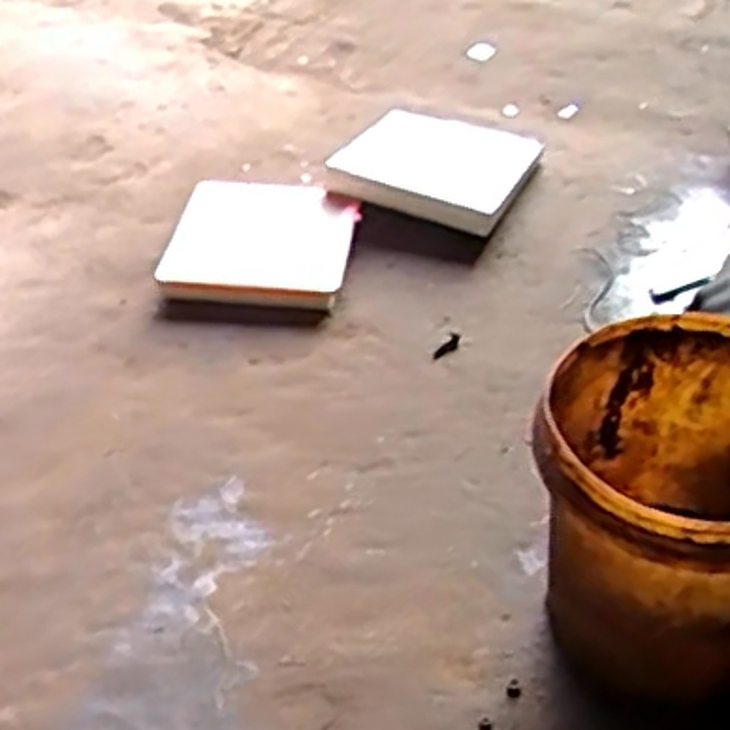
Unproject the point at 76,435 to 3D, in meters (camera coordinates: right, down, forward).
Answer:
(-0.339, 0.083, 1.347)

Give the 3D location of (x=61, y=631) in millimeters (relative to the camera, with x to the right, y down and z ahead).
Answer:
(-305, 268, 1155)

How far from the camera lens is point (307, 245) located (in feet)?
5.139

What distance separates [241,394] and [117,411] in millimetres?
150

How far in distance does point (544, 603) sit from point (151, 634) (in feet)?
1.276

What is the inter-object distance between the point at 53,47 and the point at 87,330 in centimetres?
96.9

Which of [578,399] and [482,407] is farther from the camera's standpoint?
[482,407]

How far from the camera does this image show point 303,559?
3.912 ft

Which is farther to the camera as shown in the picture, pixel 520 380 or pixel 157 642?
pixel 520 380

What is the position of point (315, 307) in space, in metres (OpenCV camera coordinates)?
(-0.066, -0.077, 1.503)

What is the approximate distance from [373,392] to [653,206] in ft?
1.947

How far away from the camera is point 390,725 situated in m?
1.025

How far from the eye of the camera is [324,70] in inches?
84.79

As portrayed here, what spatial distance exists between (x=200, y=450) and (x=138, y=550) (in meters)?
0.176

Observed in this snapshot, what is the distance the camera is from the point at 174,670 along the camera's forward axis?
108.7 cm

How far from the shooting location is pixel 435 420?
1333 millimetres

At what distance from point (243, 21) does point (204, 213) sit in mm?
854

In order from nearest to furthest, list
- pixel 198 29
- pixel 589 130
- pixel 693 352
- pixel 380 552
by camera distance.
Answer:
pixel 693 352
pixel 380 552
pixel 589 130
pixel 198 29

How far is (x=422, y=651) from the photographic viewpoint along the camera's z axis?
3.568 feet

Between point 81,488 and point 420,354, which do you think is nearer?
point 81,488

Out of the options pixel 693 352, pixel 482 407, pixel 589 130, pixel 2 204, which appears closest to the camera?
pixel 693 352

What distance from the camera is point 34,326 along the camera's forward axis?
1548 mm

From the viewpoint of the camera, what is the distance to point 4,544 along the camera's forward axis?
4.067 feet
